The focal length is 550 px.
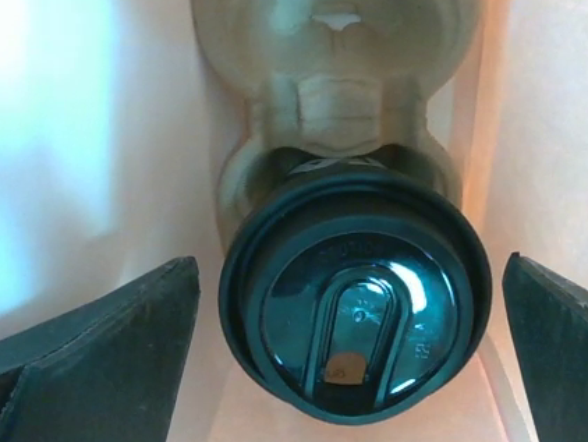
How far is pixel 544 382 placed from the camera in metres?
0.114

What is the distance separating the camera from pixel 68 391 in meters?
0.087

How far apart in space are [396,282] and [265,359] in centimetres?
3.5

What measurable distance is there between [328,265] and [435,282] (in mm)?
25

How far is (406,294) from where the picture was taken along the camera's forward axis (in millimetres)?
125

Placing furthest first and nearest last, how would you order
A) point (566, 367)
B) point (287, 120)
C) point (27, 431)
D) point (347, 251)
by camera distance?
1. point (287, 120)
2. point (347, 251)
3. point (566, 367)
4. point (27, 431)

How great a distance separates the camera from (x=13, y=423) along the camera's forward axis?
0.244 feet

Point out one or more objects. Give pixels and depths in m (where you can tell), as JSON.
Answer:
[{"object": "single takeout coffee", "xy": [356, 308], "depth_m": 0.127}, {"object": "pulp cup carrier", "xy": [336, 24]}]

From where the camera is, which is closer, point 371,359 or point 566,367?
point 566,367

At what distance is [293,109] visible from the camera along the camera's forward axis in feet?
0.492

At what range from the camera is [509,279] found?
0.139 metres

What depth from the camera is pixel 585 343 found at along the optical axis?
0.092 m

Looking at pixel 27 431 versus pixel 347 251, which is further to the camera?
pixel 347 251

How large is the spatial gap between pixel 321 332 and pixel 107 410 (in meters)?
0.049

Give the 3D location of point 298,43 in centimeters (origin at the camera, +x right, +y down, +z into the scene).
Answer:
(0.1, -4.7, 14.5)

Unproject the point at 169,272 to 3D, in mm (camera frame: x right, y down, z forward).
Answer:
(-29, 12, 133)

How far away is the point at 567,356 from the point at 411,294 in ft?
0.120

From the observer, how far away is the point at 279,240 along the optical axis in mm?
124
